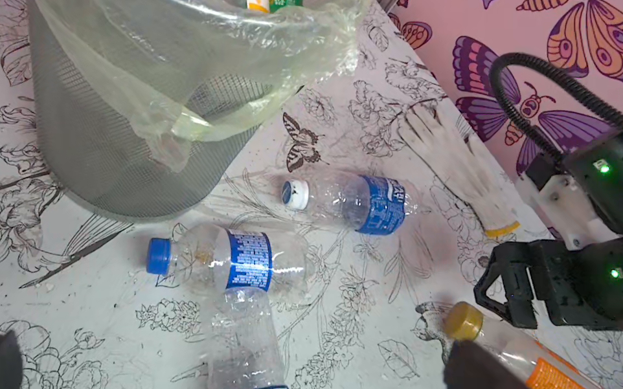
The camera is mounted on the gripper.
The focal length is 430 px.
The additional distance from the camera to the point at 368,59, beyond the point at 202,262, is 35.5 centimeters.
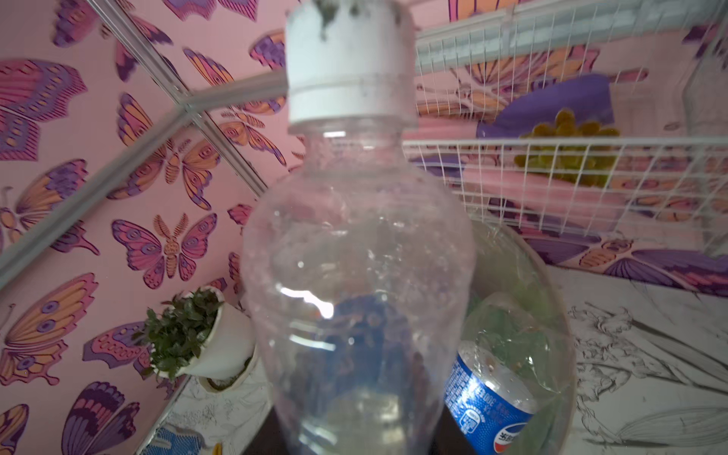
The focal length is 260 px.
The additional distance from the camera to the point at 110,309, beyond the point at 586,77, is 31.3 centimeters.
